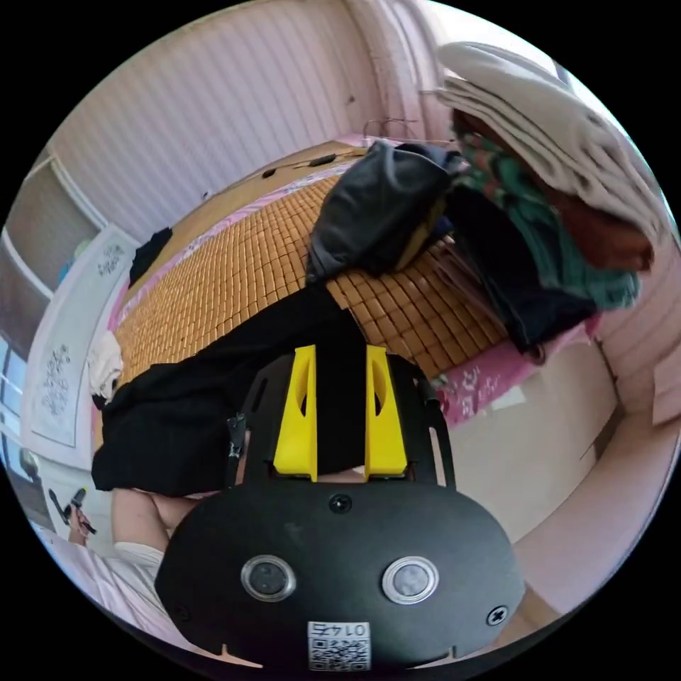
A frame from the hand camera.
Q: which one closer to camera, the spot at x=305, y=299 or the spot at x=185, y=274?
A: Of the spot at x=305, y=299 and the spot at x=185, y=274, the lower depth value goes to the spot at x=305, y=299.
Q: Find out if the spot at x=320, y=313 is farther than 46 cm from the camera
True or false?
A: false
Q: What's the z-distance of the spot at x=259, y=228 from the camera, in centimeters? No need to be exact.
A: Measured from the camera, the spot at x=259, y=228 is 54 cm away.
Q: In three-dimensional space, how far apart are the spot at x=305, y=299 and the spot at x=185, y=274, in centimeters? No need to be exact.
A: The estimated distance from the spot at x=185, y=274 to the spot at x=305, y=299 is 60 cm.
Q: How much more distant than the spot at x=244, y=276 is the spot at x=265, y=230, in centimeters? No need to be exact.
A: The spot at x=265, y=230 is farther from the camera than the spot at x=244, y=276 by 8 cm.
